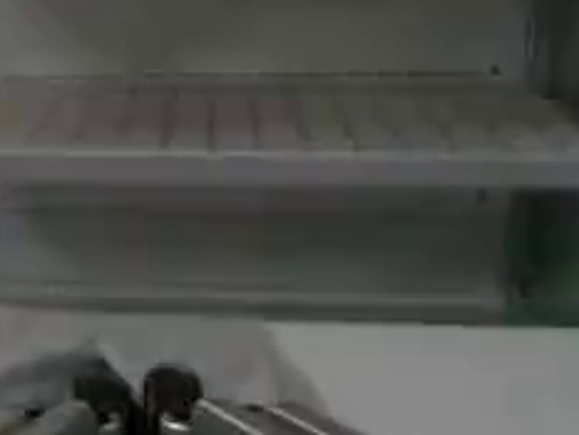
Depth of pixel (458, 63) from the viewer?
~51.7 inches.
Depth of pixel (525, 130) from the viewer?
~43.0 inches.
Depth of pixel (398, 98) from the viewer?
~47.4 inches.
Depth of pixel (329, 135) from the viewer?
~41.1 inches.
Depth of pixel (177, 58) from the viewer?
~50.6 inches.
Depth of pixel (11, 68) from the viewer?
~50.2 inches.
